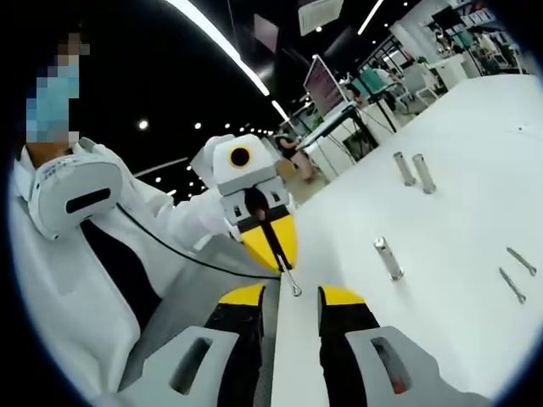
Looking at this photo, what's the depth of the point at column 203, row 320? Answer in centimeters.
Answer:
about 22.3 centimeters
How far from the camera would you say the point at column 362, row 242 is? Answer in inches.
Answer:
about 10.5 inches
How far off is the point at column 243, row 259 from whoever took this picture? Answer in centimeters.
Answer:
about 36.5 centimeters
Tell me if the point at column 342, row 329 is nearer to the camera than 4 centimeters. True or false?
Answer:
false
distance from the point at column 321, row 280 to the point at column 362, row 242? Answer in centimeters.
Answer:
about 8.8 centimeters
